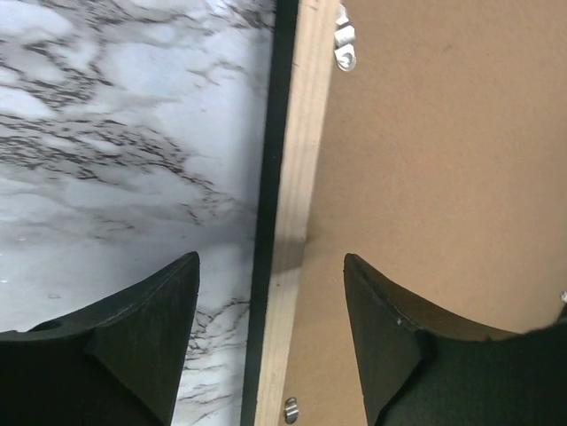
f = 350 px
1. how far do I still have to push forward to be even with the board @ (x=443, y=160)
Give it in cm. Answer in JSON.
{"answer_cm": 5.7}
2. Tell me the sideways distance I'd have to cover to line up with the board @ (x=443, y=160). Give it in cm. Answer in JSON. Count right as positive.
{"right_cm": 8.8}
